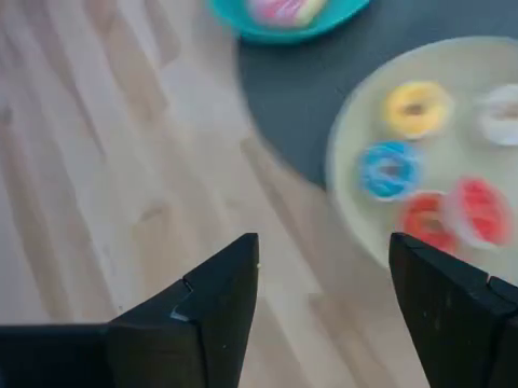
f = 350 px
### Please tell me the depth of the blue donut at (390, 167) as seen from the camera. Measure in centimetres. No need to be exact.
roughly 27 cm

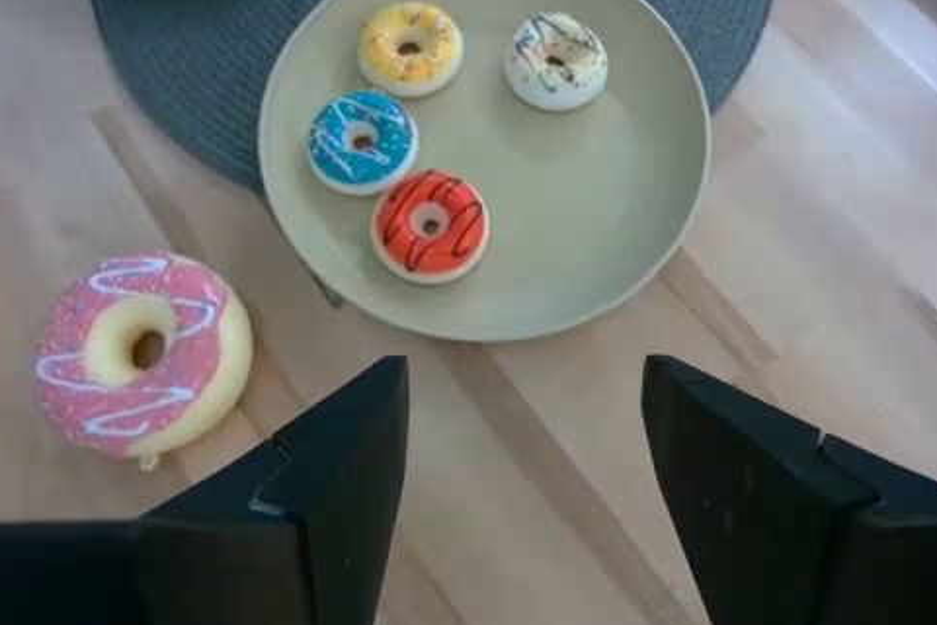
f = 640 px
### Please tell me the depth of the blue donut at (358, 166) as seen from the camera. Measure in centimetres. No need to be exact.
roughly 28 cm

